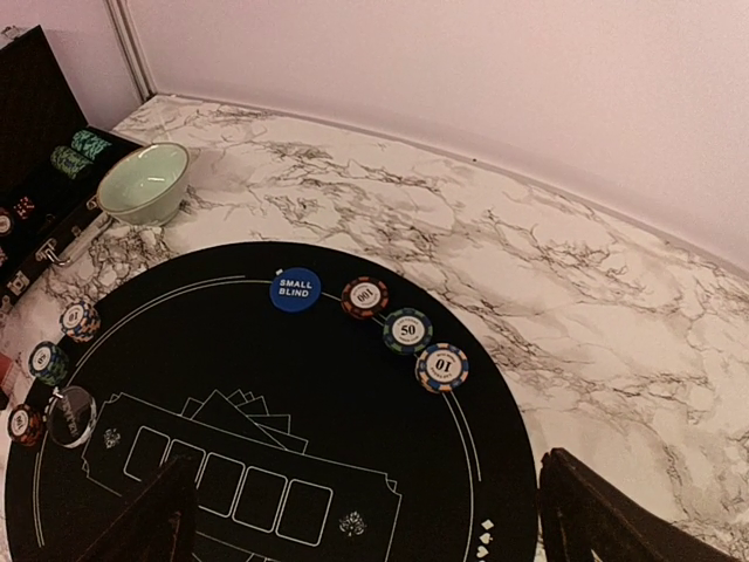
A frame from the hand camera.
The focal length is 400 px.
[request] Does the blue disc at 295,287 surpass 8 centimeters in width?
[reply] no
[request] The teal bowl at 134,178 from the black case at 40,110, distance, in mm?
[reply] Best guess: 285 millimeters.
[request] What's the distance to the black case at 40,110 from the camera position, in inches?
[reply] I'd say 18.4 inches.
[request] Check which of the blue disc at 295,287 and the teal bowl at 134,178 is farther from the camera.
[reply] The more distant is the teal bowl.
